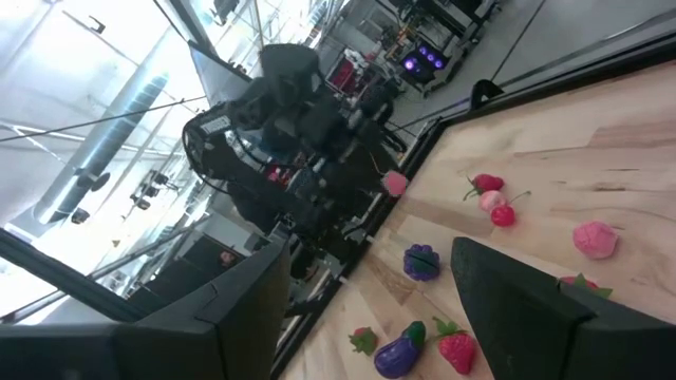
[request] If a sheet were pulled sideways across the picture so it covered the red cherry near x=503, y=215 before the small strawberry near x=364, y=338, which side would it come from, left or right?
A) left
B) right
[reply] B) right
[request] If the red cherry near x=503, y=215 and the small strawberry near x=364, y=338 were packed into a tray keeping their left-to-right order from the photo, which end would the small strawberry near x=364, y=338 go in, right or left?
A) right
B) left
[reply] B) left
